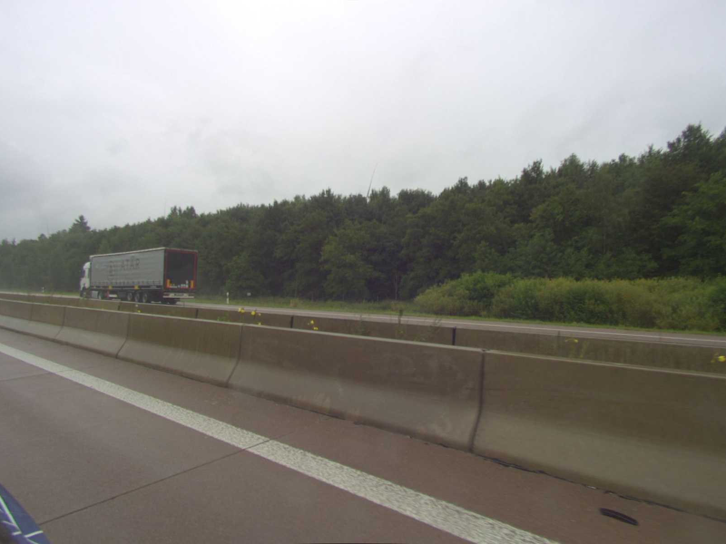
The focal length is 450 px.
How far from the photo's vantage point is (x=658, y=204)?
125ft

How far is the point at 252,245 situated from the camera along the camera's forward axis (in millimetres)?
72400

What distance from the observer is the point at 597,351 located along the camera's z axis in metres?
5.28

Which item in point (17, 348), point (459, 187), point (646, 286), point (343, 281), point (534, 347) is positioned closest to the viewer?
point (534, 347)

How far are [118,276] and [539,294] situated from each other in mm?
32029

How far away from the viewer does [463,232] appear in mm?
48488

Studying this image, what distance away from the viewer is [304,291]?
6697cm

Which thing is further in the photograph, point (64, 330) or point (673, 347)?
point (64, 330)

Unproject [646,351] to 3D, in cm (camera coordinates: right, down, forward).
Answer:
(312, 85, 504)

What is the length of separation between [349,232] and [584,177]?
30.4 m

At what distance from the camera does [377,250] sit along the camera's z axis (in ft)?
205

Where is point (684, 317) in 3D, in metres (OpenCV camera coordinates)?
(14.89, 2.05, 21.24)

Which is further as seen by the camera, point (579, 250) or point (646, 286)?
point (579, 250)

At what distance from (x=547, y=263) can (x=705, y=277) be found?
11113 mm

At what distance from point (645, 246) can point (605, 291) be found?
55.7ft

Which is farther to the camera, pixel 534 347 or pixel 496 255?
pixel 496 255

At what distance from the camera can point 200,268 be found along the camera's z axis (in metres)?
32.2

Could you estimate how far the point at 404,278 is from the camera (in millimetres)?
58263

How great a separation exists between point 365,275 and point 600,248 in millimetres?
27251

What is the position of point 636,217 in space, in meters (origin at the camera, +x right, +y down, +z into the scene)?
(22.75, -4.43, 37.99)

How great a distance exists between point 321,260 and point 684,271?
41305 millimetres

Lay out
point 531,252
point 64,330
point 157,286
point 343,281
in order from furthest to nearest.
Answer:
point 343,281 > point 531,252 > point 157,286 > point 64,330

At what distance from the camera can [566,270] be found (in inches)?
1525
